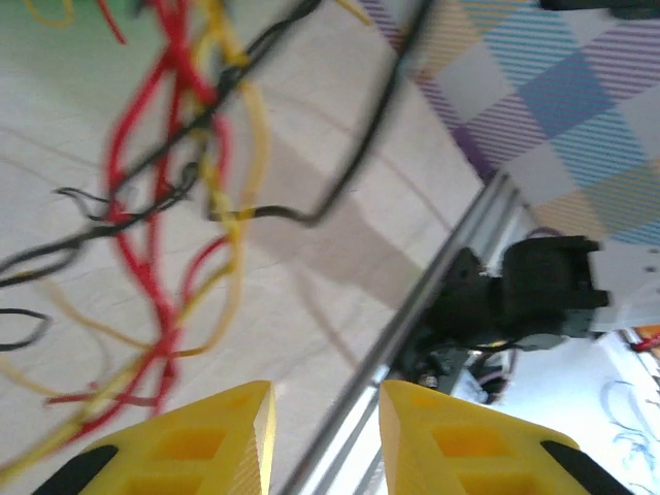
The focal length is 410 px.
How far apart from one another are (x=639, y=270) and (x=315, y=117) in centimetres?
31.2

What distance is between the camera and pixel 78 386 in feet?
0.744

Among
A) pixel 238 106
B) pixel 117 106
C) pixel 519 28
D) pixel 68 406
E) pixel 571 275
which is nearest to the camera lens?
pixel 68 406

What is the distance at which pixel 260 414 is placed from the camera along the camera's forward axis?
0.248 feet

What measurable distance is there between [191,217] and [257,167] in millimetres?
80

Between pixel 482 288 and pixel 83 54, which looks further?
pixel 482 288

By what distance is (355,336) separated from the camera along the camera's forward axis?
35.5 centimetres

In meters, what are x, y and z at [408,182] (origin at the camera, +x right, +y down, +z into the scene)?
(0.099, -0.078, 0.475)

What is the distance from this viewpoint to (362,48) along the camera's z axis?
0.506m

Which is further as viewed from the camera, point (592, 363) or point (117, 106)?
point (592, 363)

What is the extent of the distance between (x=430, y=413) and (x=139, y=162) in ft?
0.914

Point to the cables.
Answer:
(153,241)

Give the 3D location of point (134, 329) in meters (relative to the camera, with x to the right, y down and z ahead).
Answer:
(-0.119, 0.051, 0.253)

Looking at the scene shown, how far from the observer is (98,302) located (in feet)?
0.807

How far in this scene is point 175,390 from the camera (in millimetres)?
256

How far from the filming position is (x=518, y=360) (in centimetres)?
49.3

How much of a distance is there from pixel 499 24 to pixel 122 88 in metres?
0.486

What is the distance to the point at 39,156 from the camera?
0.826 feet
